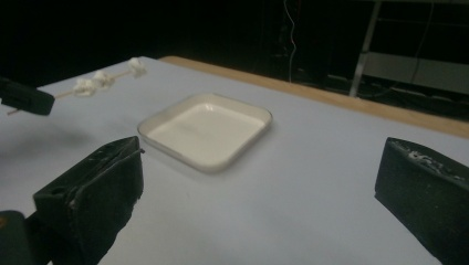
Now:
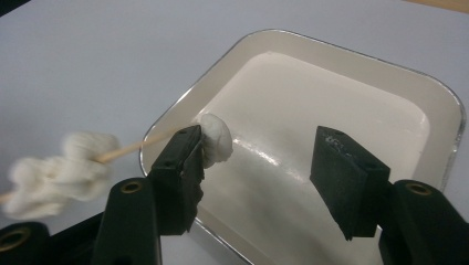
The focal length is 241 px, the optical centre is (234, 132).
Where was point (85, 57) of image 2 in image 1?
[110, 102]
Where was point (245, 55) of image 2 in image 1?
[193, 102]
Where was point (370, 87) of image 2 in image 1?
[246, 115]
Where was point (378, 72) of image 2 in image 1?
[248, 108]
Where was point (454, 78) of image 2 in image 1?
[282, 114]
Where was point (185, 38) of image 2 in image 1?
[166, 97]
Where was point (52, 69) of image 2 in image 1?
[90, 105]
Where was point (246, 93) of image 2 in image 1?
[191, 116]
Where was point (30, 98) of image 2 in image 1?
[77, 116]
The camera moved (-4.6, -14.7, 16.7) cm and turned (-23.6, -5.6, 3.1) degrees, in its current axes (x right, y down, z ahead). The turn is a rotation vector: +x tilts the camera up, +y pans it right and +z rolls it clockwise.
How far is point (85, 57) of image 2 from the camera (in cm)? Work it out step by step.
Same point in image 1: (110, 102)
Lens distortion: small
Corrected for the turn = (110, 102) rotated by (23.6, 5.6, -3.1) degrees = (119, 1)
Shift in y = 1 - 57 = -56 px
Pixels from centre = 1 - 132 = -131 px
Depth = (focal length · move down - pixels from centre · move ahead) / shift = (241 · (-14.7) - (-131) · 16.7) / (-56) = (-3542.7 - (-2187.7)) / (-56) = -1355 / (-56) = 24.2 cm
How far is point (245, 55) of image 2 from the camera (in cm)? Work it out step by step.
Same point in image 1: (193, 102)
Lens distortion: small
Corrected for the turn = (193, 102) rotated by (23.6, 5.6, -3.1) degrees = (208, -8)
Shift in y = -8 - 55 = -63 px
Pixels from centre = -8 - 132 = -140 px
Depth = (focal length · move down - pixels from centre · move ahead) / shift = (241 · (-14.7) - (-140) · 16.7) / (-63) = (-3542.7 - (-2338)) / (-63) = -1204.7 / (-63) = 19.1 cm
